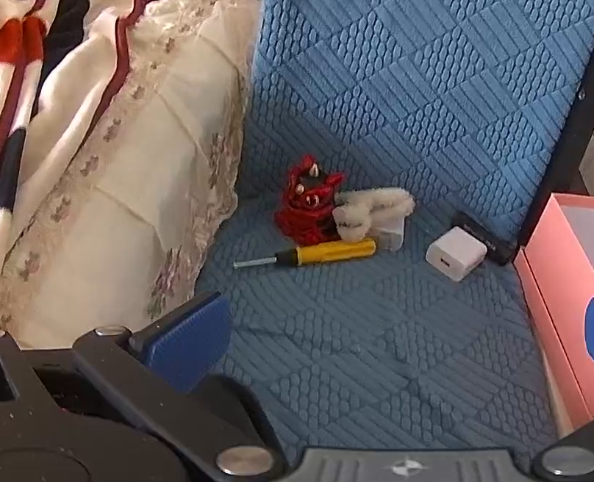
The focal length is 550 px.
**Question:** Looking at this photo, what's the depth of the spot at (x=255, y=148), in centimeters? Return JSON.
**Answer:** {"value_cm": 64.1}

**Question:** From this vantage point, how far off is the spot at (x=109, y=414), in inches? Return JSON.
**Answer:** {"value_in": 3.5}

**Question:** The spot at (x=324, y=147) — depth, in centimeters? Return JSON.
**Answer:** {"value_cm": 63.7}

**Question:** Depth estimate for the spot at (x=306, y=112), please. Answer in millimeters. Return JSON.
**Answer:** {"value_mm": 612}

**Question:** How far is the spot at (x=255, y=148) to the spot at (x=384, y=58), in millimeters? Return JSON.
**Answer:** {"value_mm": 182}

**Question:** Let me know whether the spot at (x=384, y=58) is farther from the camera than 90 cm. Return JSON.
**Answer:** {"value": false}

